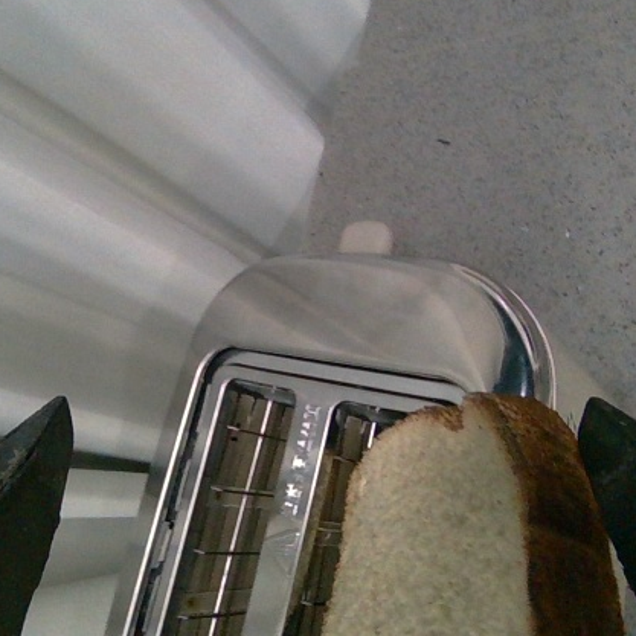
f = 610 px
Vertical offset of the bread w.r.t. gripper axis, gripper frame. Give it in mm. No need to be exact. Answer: Down: 16mm
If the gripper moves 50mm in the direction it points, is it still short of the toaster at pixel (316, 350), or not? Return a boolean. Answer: True
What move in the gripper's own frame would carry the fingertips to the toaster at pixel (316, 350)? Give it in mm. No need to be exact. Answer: Right: 12mm, down: 70mm, forward: 110mm
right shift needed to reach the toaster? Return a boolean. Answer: True
